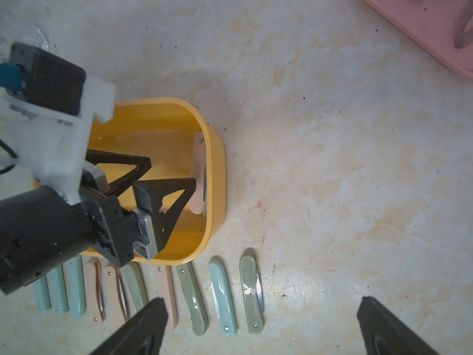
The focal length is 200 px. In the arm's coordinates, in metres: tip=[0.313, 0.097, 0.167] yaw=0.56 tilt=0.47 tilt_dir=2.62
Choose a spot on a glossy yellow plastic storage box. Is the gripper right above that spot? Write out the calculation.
Glossy yellow plastic storage box: at (153, 127)
Going straight down, the gripper lands at: (295, 222)
Error right in the image ≈ -0.192 m
Error up in the image ≈ 0.113 m
Image right, in the arm's axes = (cos(yaw), sin(yaw)) = (cos(0.56), sin(0.56)) = (0.847, 0.531)
Image up, in the arm's axes = (-sin(yaw), cos(yaw)) = (-0.531, 0.847)
Move = error right × image right + error up × image up = -0.192 × (0.847, 0.531) + 0.113 × (-0.531, 0.847) = (-0.223, -0.006) m
Target = tip + move = (0.313, 0.097) + (-0.223, -0.006) = (0.090, 0.091) m
Distance to move = √((-0.223)² + (-0.006)²) = 0.223 m
Lined up (within 0.02 m)? 0.223 ≥ 0.02, so no
